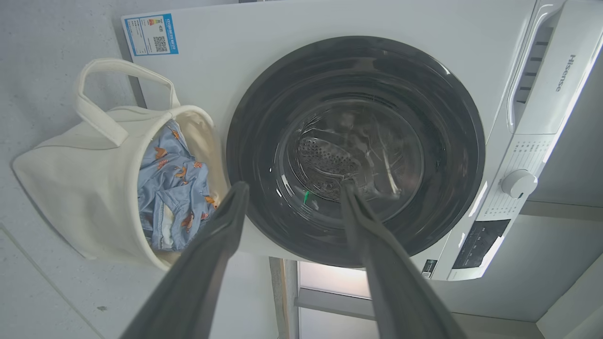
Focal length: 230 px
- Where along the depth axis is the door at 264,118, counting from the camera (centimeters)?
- 43.5 cm
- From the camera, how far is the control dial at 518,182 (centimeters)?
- 40.9 cm
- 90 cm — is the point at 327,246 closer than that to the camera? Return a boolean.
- true
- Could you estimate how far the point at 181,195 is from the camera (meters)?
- 0.414 m
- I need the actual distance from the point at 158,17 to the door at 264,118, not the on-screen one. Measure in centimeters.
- 26.7 cm
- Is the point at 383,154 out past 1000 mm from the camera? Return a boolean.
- false
